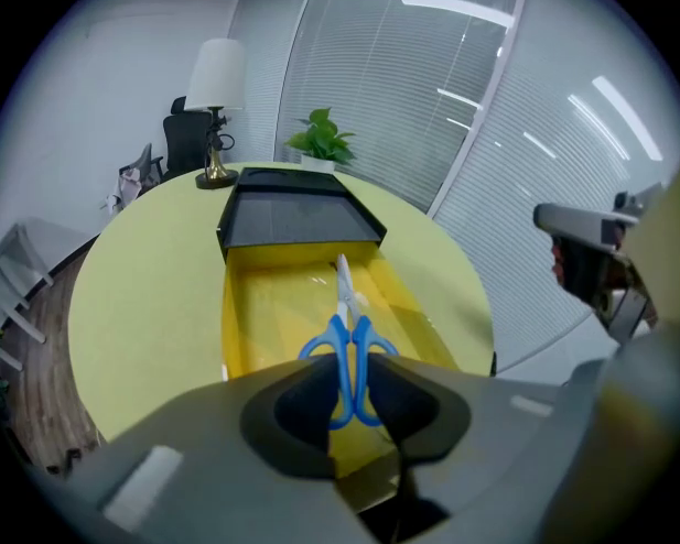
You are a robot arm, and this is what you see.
**If I drew a straight line from the point at (305, 138) to the open yellow box seen at (260, 321), how long would it be?**
43.7 centimetres

**If I drew a straight line from the point at (208, 205) to the point at (237, 272), how long would it be?**
26.5 centimetres

**If I drew a straight line from the point at (487, 204) to the point at (358, 136), how long would it be?**
66.8 centimetres

